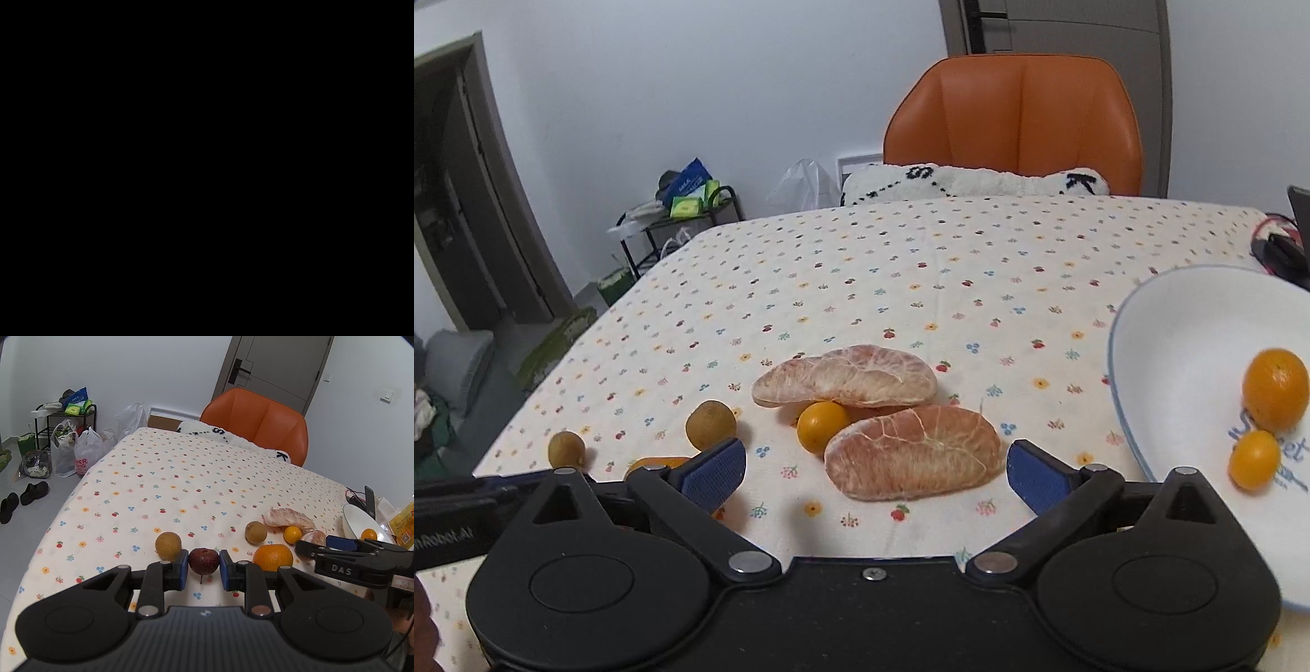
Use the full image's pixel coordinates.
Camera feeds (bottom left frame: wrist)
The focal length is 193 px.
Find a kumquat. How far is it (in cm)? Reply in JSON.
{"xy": [292, 534], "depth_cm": 23.8}
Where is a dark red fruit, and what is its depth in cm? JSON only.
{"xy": [203, 560], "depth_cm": 14.4}
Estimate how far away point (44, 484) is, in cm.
104.3
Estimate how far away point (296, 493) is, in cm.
38.4
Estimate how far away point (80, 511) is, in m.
0.19
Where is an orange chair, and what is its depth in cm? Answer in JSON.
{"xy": [259, 421], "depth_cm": 78.1}
